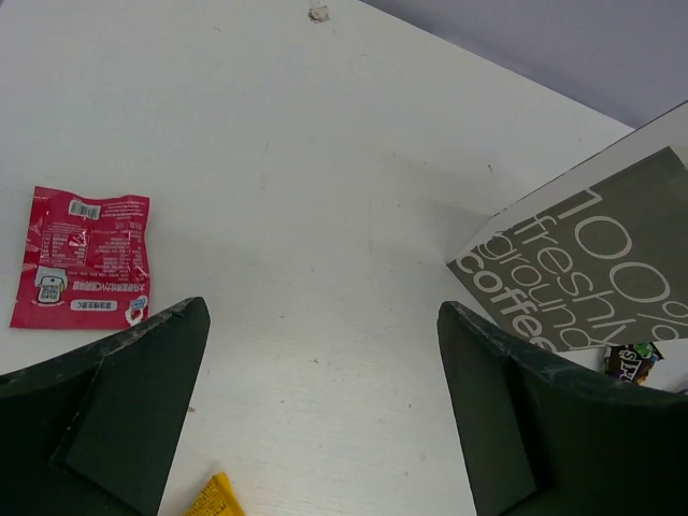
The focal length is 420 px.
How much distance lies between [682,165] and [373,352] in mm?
253

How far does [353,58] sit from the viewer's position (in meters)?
0.475

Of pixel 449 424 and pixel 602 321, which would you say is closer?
pixel 602 321

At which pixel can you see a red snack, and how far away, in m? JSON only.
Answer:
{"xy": [81, 258], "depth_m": 0.317}

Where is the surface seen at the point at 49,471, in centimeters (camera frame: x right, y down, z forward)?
(-4.9, 3.6, 7.1)

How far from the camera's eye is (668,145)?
0.767 feet

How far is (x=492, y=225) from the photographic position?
41.7 cm

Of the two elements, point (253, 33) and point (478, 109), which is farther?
point (478, 109)

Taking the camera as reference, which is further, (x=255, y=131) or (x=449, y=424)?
(x=255, y=131)

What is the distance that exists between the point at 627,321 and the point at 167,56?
459 mm

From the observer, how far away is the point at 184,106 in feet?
1.275

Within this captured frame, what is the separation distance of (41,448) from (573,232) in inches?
12.86

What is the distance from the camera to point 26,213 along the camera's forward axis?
12.54 inches

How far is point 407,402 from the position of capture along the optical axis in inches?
14.69

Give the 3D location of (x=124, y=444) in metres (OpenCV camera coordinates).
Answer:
(-0.048, 0.041, 0.095)

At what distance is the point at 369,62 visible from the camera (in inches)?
18.96

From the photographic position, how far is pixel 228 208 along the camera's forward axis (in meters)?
0.373

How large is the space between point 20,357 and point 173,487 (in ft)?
0.460
